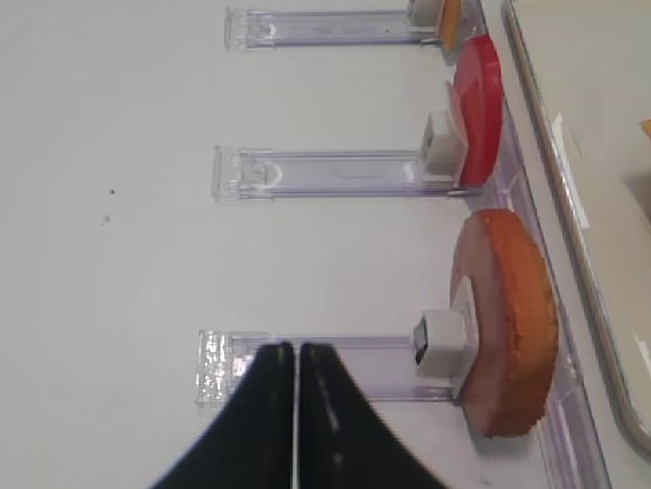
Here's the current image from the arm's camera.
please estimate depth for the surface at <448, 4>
17.1 inches.
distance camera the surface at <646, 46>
17.8 inches.
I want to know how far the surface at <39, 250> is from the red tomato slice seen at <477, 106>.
10.1 inches.
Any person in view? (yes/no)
No.
